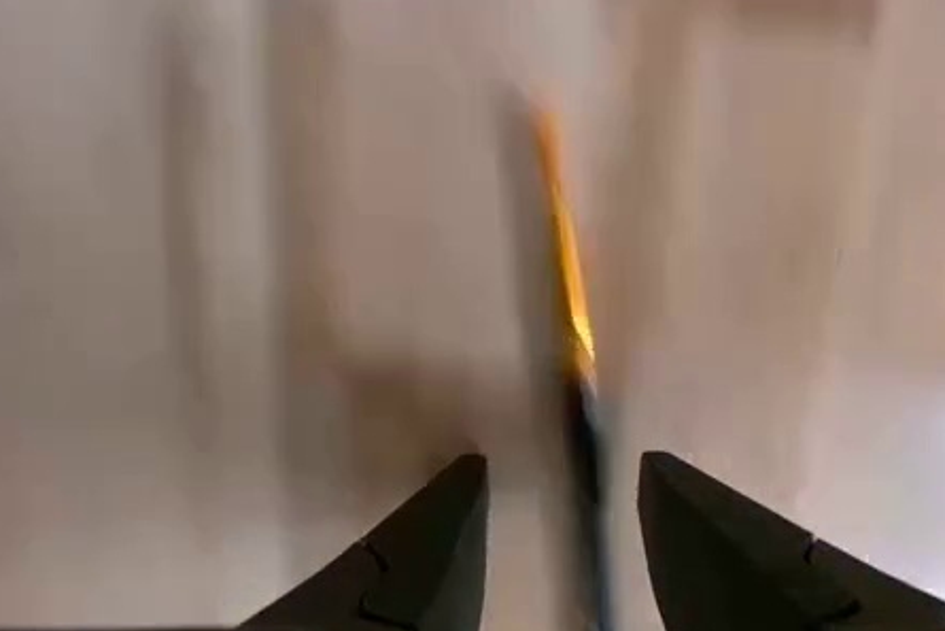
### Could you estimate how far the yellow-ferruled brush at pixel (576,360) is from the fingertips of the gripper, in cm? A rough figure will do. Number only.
2

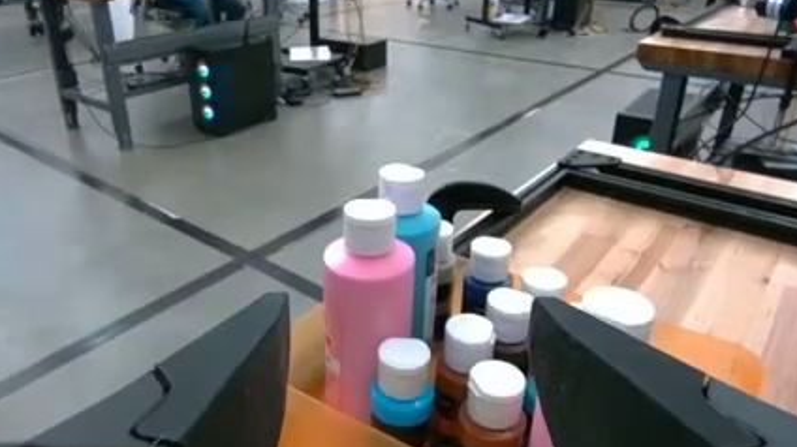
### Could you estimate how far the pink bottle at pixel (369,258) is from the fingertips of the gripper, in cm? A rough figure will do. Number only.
21

